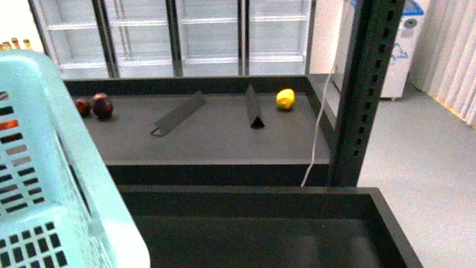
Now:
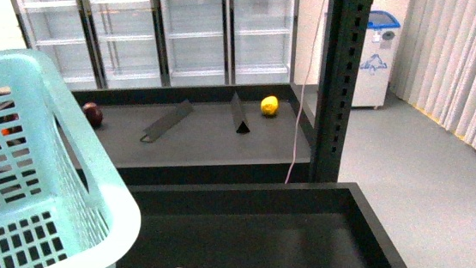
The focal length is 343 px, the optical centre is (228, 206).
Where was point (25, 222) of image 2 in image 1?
[27, 234]
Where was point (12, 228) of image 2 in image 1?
[14, 240]
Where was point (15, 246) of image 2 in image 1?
[17, 260]
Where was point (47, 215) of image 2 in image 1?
[51, 226]
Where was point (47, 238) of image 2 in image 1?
[50, 252]
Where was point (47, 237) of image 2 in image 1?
[50, 251]
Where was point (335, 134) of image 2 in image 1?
[358, 136]
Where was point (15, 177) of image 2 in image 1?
[16, 186]
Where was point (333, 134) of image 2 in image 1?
[355, 136]
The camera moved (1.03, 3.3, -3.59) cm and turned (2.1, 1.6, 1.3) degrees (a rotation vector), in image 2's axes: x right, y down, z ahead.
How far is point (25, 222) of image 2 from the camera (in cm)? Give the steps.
Same point in image 1: (27, 234)
Lens distortion: small
Without the rotation = (27, 234) rotated by (-2.1, -1.6, -1.3) degrees = (14, 252)
Disparity in y = 252 - 222 = 30 px
Pixels from centre = 252 - 206 = 46 px
Depth = (focal length * move down - pixels from centre * move ahead) / disparity = (343 * 3.3 - 46 * (-3.59)) / 30 = (1131.9 - (-165.14)) / 30 = 1297.04 / 30 = 43.2 cm
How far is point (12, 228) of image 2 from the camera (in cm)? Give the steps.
Same point in image 1: (14, 240)
Lens distortion: small
Without the rotation = (14, 240) rotated by (-2.1, -1.6, -1.3) degrees = (0, 259)
Disparity in y = 259 - 228 = 31 px
Pixels from centre = 259 - 206 = 53 px
Depth = (focal length * move down - pixels from centre * move ahead) / disparity = (343 * 3.3 - 53 * (-3.59)) / 31 = (1131.9 - (-190.27)) / 31 = 1322.17 / 31 = 42.7 cm
